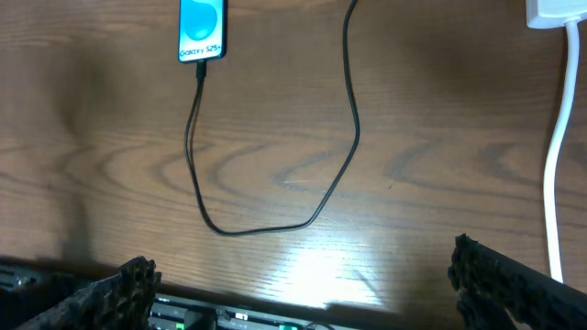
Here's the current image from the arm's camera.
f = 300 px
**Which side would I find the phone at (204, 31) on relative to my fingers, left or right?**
left

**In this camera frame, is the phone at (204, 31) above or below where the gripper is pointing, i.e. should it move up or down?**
up

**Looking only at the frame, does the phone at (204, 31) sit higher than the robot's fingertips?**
yes

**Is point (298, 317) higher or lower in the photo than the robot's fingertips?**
lower

